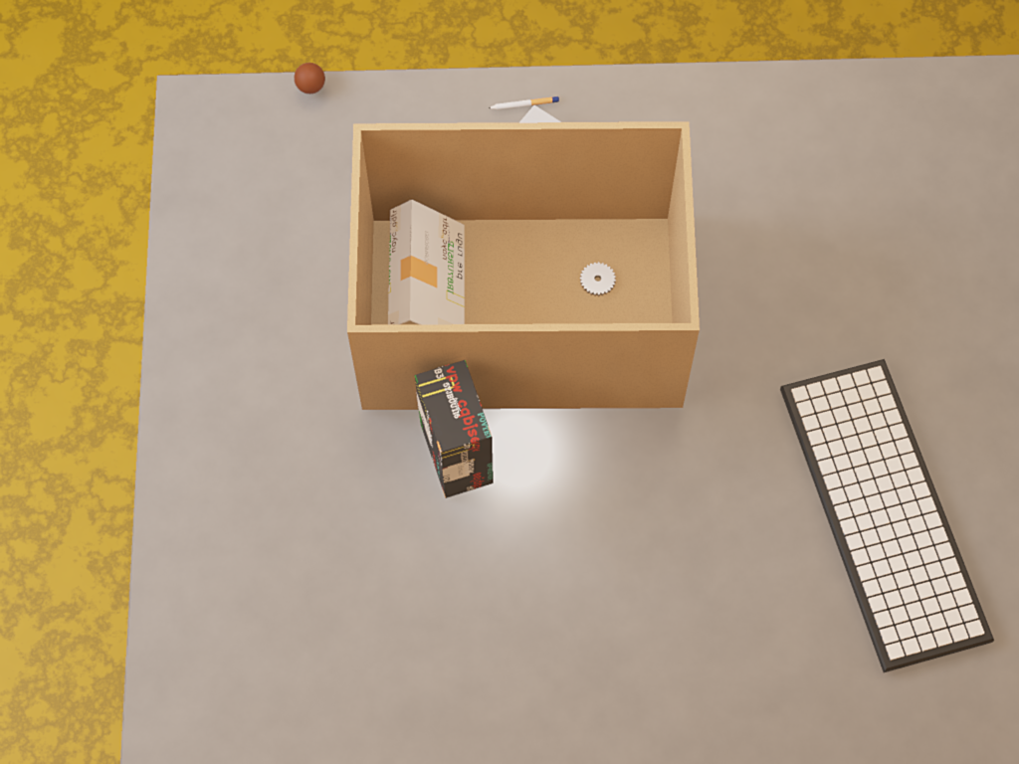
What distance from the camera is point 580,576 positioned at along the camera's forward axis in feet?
7.16

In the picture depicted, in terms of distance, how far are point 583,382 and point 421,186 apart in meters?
0.32

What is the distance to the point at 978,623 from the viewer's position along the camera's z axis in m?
2.14

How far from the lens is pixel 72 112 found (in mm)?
3249

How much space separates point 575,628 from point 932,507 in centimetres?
43.5

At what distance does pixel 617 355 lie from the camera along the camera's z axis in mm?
2122

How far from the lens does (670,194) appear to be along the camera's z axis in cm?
230.3

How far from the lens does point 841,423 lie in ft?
7.35

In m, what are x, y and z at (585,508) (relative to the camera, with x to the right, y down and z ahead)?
(0.088, 0.147, 2.214)

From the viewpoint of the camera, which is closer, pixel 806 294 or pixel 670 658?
pixel 670 658

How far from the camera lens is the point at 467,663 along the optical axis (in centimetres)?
214.2

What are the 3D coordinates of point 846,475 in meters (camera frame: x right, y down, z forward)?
(0.390, 0.108, 2.212)

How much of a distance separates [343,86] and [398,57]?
871mm

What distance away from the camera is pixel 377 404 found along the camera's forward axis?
2248mm

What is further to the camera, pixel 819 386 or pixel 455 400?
pixel 819 386

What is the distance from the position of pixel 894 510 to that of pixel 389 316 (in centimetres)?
62.5

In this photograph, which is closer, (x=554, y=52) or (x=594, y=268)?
(x=594, y=268)

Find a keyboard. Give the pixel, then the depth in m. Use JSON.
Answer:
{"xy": [886, 516], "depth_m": 2.191}

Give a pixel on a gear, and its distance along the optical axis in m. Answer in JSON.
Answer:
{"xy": [594, 285], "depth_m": 2.316}
